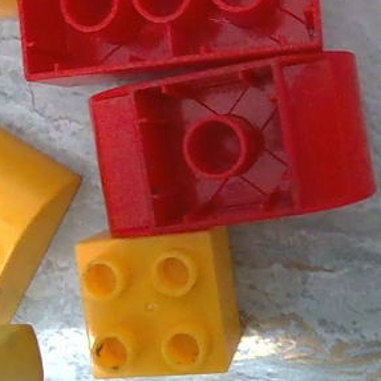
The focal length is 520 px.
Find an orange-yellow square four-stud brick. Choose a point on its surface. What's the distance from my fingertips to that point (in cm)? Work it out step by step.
Where the fingertips would meet: at (246, 348), depth ≈ 9.3 cm
Orange-yellow square four-stud brick: at (160, 300), depth ≈ 11.5 cm
Ahead = object depth - fingertip depth = 11.5 - 9.3 = 2.2 cm
Right of the fingertips ≈ -1.9 cm
Down from the fingertips ≈ -0.2 cm
Distance = √(ahead² + right² + down²) = √(2.2² + (-1.9)² + (-0.2)²) = 2.9 cm
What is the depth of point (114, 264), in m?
0.113
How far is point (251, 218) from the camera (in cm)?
10.6
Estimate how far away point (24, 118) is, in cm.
13.7
